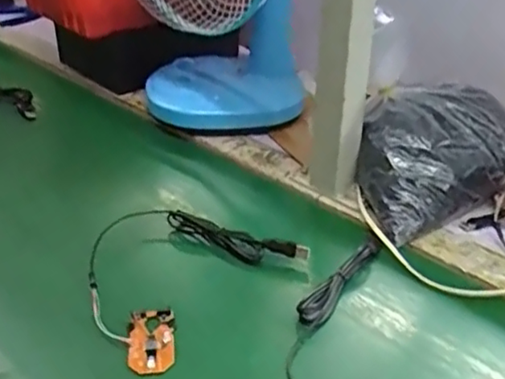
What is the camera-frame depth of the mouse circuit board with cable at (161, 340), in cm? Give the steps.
Opposite edges: (131, 370), (301, 244)
Actual span across the line of sight ≈ 19.4 cm
Apparent span = √((301 − 131)² + (370 − 244)²) = 212 px
Focal length ≈ 640 px
Distance = focal length × actual span ÷ apparent span = 640 × 19.4 ÷ 212 = 58.6 cm
